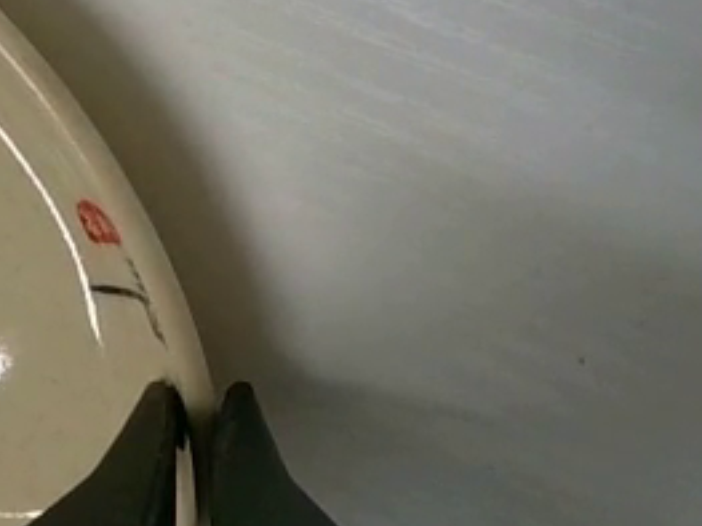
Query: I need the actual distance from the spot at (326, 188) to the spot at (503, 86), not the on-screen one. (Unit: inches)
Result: 1.1 in
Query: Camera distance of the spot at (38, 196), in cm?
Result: 14.8 cm
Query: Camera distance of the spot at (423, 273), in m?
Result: 0.131 m
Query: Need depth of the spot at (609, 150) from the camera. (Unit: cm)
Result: 11.4 cm
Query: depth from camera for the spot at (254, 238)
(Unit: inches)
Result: 5.5 in
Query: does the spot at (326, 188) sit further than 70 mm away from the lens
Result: Yes
